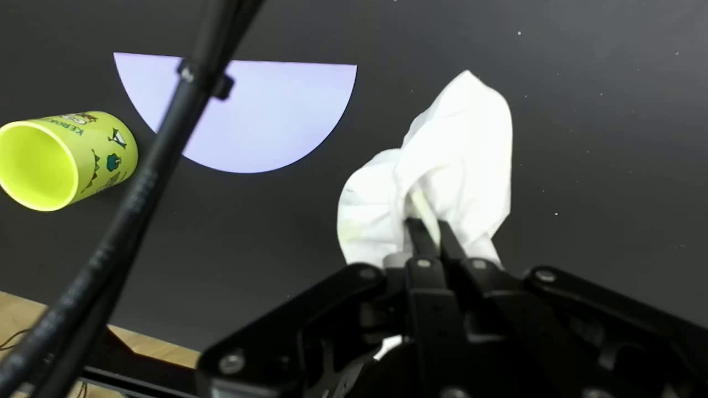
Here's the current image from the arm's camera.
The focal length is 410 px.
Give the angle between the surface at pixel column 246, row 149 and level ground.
0°
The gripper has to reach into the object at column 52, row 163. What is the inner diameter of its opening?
7.7 cm
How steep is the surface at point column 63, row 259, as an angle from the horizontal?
0°
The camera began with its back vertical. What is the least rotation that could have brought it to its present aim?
70°
